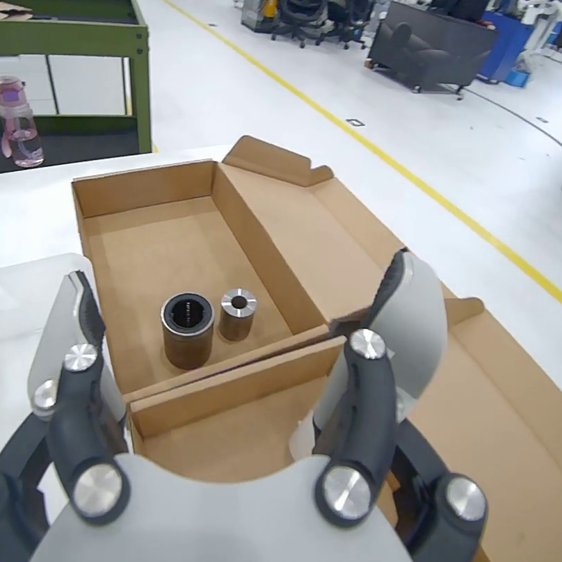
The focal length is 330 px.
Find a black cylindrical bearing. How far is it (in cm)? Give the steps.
Position in the image: (188, 315)
Opposite edges: (163, 331), (213, 331)
Apparent size = 213 - 163 = 50 px
Real size ≈ 4.7 cm
Depth = focal length * real size / apparent size = 330 * 4.7 / 50 = 31.0 cm
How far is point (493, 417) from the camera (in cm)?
34.1
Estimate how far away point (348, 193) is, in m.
0.62
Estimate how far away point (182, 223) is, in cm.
50.9
